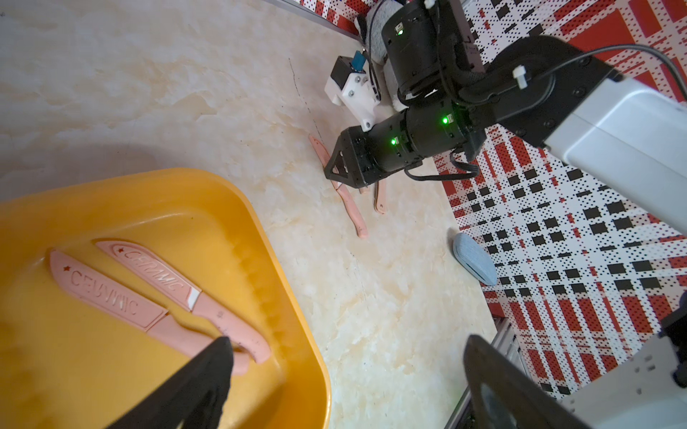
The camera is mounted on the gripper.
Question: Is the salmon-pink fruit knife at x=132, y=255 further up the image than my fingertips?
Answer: yes

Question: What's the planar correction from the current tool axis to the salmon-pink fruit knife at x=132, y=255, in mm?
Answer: 181 millimetres left, 35 millimetres down

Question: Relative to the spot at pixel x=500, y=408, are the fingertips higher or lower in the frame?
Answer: higher

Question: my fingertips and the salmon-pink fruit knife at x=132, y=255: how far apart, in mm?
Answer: 212 millimetres

